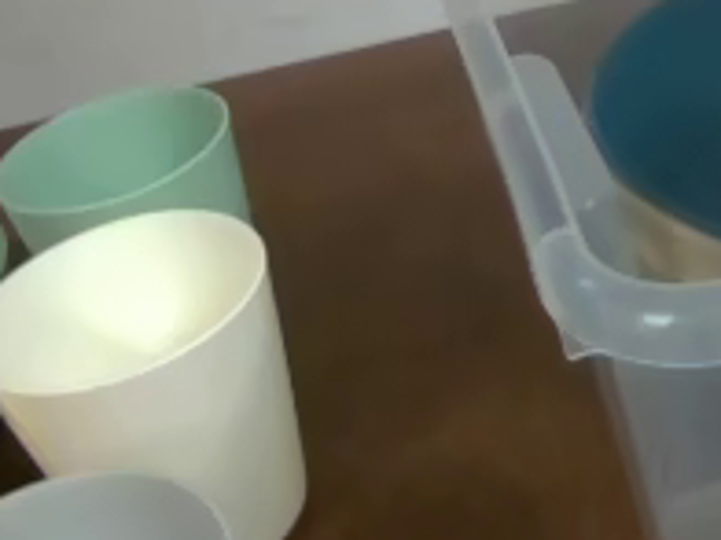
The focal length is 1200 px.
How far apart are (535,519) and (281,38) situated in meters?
0.360

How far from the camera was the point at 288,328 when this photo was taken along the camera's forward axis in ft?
1.451

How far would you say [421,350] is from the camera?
1.353 feet

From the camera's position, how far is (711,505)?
0.699 ft

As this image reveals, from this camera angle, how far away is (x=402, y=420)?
38.6 cm

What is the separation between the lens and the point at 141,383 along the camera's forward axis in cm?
29.7

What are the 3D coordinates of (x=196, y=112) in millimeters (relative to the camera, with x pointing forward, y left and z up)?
(426, 55, 55)

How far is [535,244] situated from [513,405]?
0.181m

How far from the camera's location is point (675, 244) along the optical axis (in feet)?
0.981

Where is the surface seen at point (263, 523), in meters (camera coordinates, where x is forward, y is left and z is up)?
(0.346, 0.025, -0.069)

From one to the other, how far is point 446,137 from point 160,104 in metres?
0.145

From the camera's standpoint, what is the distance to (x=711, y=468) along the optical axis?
206mm

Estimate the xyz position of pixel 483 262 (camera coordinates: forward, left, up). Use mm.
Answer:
(443, -47, 3)

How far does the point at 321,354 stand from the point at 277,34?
0.257 m

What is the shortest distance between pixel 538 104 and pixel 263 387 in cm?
11.1

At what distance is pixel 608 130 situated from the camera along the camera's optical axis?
0.351 m

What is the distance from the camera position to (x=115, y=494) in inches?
10.35

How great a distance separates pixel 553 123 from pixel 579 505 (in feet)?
0.417
